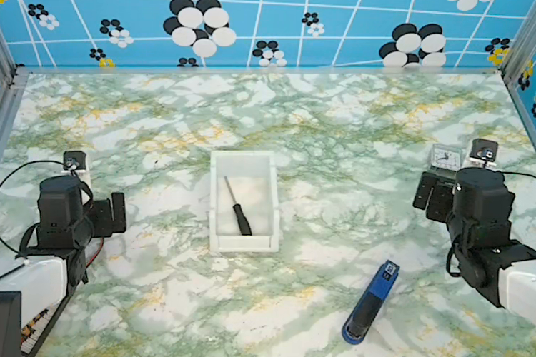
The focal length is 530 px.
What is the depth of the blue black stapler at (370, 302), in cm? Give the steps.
True size ~ 15.4 cm
Endpoints: (346, 343), (393, 261)
Size in the image = sqrt((393 - 346)**2 + (343 - 261)**2) = 95 px
Distance = focal length * true size / size in the image = 530 * 15.4 / 95 = 85.9 cm
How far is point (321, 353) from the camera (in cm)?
83.1
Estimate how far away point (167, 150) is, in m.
1.084
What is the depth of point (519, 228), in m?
0.968
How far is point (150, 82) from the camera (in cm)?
121.2
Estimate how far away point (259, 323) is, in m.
0.863
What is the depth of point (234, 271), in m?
0.919
